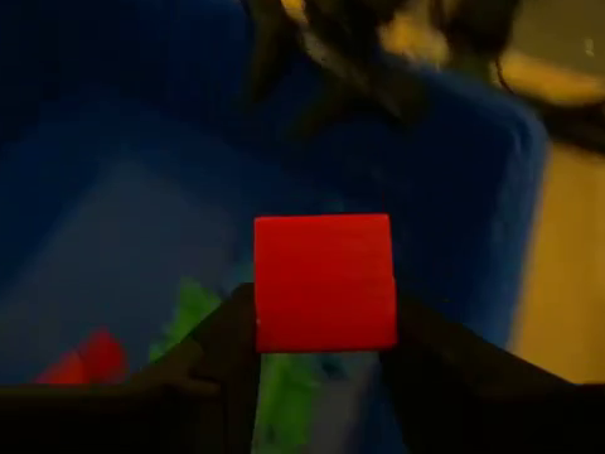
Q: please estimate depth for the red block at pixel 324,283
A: Maybe 8.4 cm.
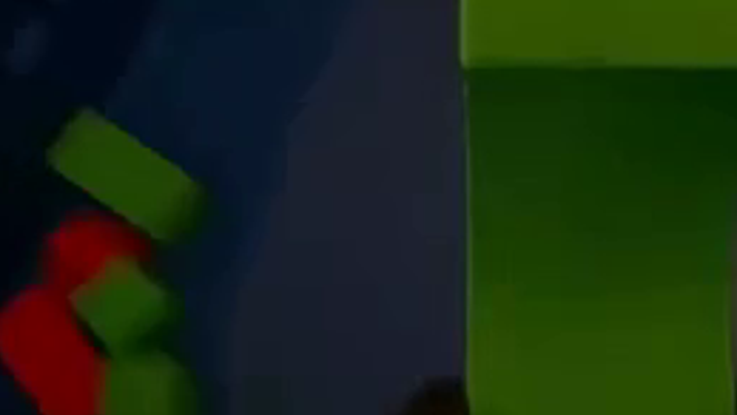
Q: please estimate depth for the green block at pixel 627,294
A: Maybe 9.3 cm.
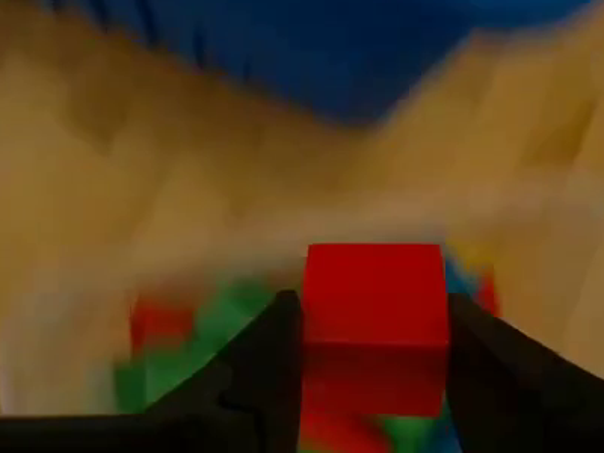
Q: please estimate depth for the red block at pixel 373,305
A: Maybe 9.8 cm.
